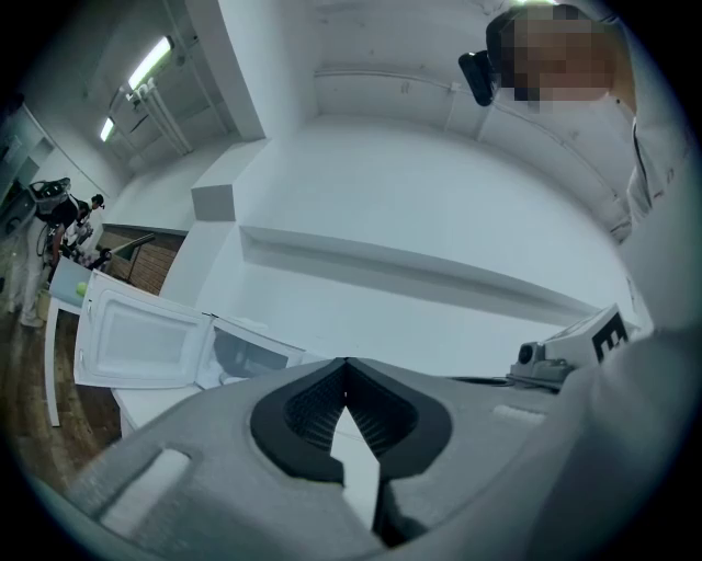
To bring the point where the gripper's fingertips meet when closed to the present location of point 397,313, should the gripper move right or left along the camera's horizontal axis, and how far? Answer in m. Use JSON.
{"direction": "right", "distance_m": 0.223}

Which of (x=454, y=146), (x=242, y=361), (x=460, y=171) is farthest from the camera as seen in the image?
(x=454, y=146)

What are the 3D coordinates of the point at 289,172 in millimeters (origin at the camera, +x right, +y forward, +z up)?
(-408, 980, 718)

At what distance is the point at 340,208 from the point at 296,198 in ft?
0.90

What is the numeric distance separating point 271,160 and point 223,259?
2.443 feet

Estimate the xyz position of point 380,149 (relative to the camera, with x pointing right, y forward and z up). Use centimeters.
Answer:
(23.2, 104.9, 96.5)

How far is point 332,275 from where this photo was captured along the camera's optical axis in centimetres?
85.4

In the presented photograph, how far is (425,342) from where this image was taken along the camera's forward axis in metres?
0.70

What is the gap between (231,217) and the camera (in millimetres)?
793

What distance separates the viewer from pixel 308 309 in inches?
31.22

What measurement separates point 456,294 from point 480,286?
0.17 meters

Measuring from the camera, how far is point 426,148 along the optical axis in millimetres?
1063

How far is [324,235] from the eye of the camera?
75.4cm

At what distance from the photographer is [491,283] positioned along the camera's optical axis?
740mm

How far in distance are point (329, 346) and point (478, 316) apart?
771mm

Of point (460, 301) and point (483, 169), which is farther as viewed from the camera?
point (483, 169)

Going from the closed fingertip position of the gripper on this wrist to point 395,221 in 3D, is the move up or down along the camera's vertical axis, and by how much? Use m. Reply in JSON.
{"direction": "up", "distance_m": 0.327}

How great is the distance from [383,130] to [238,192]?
1.33 meters

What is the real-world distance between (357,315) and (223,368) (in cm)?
60.6

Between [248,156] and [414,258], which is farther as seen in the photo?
[248,156]

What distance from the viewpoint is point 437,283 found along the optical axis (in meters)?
0.80

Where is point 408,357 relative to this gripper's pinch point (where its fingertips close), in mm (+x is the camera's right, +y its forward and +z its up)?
(260, 571, -309)

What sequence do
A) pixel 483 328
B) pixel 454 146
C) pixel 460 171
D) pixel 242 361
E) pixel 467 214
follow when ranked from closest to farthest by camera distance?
pixel 242 361 → pixel 483 328 → pixel 467 214 → pixel 460 171 → pixel 454 146

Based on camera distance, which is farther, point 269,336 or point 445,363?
point 445,363

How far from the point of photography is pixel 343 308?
78.6cm

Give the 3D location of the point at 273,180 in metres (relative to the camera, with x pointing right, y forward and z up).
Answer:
(-0.504, 0.958, 0.655)

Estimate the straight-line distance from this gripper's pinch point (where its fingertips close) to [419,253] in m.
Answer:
0.68
